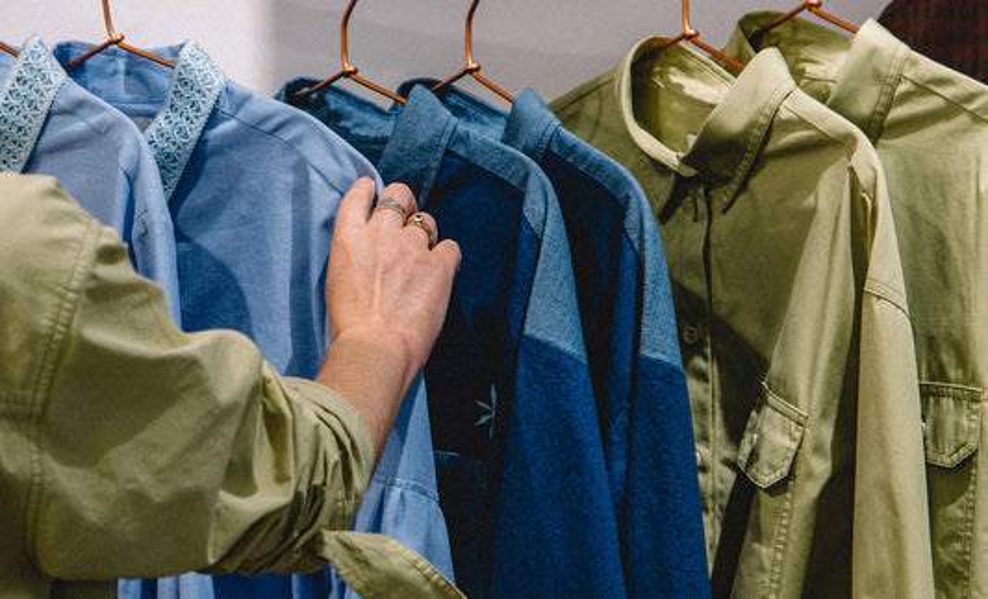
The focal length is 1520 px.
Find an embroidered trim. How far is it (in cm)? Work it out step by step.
Location: (184, 114)
Edge pixels: (165, 197), (201, 49)
Size in pixels = √((201 - 165)² + (197 - 49)²) = 152 px
True size ≈ 10.7 cm
Depth = focal length × true size / size in pixels = 1520 × 10.7 / 152 = 107.0 cm
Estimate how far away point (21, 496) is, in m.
0.764
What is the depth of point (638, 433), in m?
1.064
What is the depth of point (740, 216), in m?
1.196
